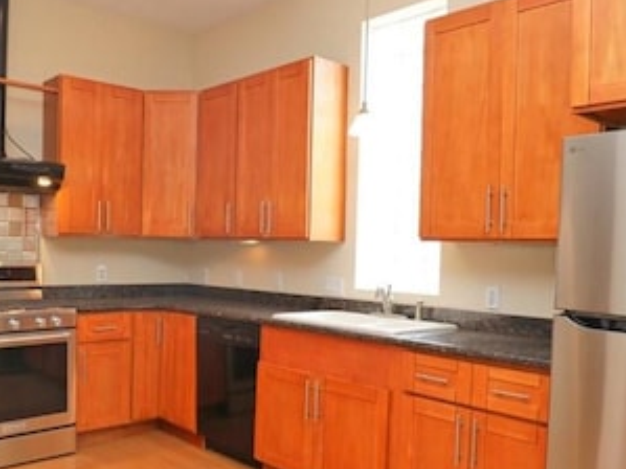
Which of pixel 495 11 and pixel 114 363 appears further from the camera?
pixel 114 363

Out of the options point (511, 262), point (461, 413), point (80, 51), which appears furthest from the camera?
point (80, 51)

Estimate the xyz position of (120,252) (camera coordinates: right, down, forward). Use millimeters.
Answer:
(-1491, 142, 4964)

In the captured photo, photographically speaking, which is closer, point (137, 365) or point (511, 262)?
point (511, 262)

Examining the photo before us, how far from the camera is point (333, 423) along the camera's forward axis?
127 inches

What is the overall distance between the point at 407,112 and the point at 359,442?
188 cm

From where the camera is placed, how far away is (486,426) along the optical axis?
2.61 metres

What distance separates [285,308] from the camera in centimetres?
442

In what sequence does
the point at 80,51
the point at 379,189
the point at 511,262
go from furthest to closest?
the point at 80,51 → the point at 379,189 → the point at 511,262

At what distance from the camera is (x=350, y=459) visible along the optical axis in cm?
313

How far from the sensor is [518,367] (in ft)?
8.31

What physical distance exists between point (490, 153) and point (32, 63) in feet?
10.7

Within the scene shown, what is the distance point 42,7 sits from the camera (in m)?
4.56

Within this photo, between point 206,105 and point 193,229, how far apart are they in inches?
34.5

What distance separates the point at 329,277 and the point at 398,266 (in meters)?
0.52

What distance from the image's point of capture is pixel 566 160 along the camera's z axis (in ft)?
7.09

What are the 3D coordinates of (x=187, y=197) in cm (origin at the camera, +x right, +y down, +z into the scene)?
(-91, -26, 467)

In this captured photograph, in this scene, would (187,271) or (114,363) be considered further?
(187,271)

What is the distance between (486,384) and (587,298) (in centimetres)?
70

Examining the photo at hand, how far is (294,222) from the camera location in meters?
3.96

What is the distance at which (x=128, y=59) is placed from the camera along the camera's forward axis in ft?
16.6

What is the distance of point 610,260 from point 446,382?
975 millimetres

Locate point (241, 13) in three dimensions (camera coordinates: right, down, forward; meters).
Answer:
(-0.54, -1.64, 4.93)
